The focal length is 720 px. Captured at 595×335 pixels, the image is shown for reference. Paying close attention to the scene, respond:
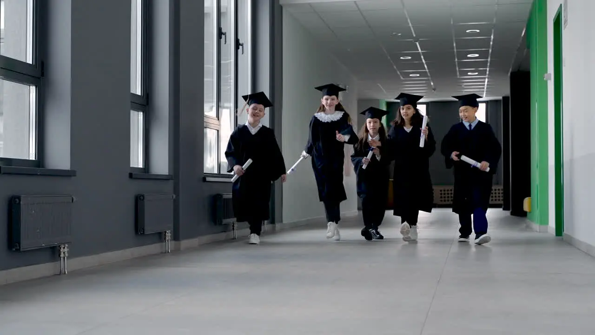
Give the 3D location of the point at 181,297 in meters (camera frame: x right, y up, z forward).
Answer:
(-0.56, -0.63, 3.49)

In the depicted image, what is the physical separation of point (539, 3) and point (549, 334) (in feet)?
23.3

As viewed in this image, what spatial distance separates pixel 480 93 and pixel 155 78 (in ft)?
47.1

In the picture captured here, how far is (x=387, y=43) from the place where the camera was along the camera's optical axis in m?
12.3

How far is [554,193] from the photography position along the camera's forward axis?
25.2 feet

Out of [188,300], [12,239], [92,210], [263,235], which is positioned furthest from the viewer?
[263,235]

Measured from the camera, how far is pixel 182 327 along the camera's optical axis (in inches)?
107

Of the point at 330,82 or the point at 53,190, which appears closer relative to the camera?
the point at 53,190

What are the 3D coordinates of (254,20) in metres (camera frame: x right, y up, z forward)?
(-0.55, 1.91, 9.34)

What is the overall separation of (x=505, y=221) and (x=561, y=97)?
185 inches

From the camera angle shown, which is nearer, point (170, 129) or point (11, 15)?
point (11, 15)

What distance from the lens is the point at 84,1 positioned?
4.84m

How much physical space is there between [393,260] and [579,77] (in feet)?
7.64

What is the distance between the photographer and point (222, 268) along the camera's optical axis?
477 centimetres

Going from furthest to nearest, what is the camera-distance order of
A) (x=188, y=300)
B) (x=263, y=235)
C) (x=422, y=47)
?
1. (x=422, y=47)
2. (x=263, y=235)
3. (x=188, y=300)

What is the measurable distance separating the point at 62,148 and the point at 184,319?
2.17 m

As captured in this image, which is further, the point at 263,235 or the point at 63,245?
the point at 263,235

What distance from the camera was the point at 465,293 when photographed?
11.7ft

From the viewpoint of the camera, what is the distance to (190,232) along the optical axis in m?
6.60

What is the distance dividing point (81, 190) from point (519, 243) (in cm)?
423

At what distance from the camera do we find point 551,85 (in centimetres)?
778

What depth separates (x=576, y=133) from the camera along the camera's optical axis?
20.6 ft

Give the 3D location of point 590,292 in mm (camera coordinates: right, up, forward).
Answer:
(1460, -624, 3582)
